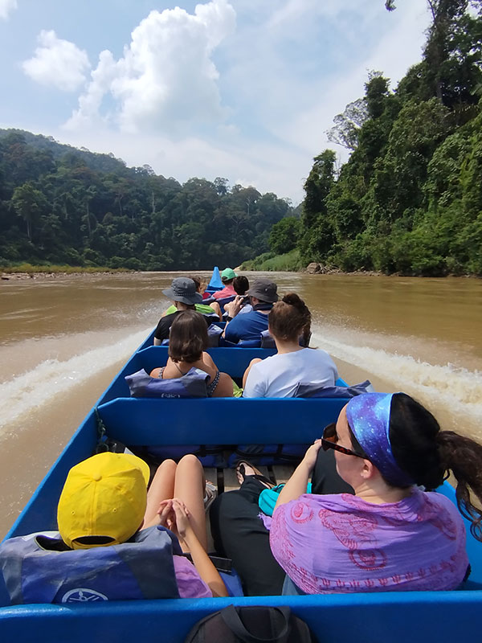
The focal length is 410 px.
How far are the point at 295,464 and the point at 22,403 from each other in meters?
2.70

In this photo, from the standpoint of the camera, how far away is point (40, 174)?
55.2 meters

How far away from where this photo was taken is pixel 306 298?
1223 cm

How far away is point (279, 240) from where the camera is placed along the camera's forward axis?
4297 centimetres

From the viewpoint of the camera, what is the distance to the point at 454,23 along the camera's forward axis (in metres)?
24.0

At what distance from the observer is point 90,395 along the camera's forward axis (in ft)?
12.8

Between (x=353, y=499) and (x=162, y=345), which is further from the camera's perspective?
(x=162, y=345)

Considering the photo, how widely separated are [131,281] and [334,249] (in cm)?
1474

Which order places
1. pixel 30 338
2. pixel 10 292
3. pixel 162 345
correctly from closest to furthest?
pixel 162 345
pixel 30 338
pixel 10 292

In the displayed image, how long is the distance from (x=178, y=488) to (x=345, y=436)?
0.77 meters

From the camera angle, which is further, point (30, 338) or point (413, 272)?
point (413, 272)

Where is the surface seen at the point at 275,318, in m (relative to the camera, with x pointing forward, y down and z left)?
(2.24, -0.02, -0.19)

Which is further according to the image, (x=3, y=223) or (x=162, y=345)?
(x=3, y=223)

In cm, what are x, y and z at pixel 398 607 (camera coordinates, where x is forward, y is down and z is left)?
(88, 62, -34)

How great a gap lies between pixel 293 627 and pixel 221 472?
1301 mm

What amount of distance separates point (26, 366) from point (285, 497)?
4435 mm

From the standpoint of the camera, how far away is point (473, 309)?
28.3ft

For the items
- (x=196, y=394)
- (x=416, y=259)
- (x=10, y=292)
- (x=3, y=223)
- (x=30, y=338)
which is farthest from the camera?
(x=3, y=223)

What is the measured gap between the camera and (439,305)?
376 inches

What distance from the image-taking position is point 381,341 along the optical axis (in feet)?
20.1

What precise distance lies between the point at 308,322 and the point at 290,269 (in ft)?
107

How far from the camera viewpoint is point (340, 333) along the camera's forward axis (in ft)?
22.4

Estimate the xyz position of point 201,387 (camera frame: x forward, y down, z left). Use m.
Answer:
(2.00, 0.33, 0.20)
